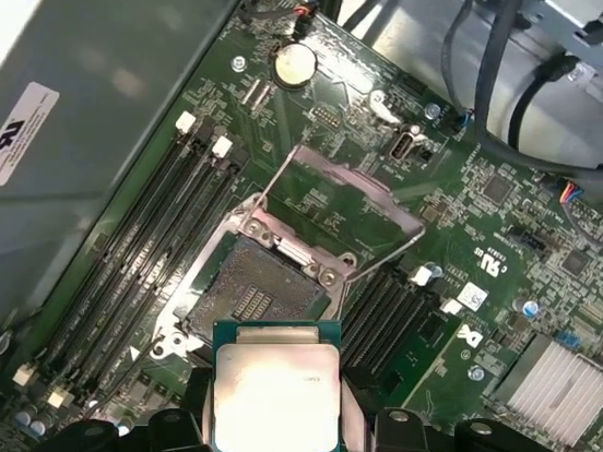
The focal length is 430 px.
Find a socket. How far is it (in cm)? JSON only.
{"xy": [256, 284], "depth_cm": 22.4}
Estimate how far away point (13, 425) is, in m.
0.232
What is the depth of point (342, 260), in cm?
22.6
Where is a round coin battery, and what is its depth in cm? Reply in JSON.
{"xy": [292, 63], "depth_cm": 21.3}
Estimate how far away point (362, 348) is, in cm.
22.6
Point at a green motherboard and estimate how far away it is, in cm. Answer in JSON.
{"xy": [548, 300], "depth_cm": 23.0}
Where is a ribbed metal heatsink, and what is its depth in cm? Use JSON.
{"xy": [559, 382], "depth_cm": 22.3}
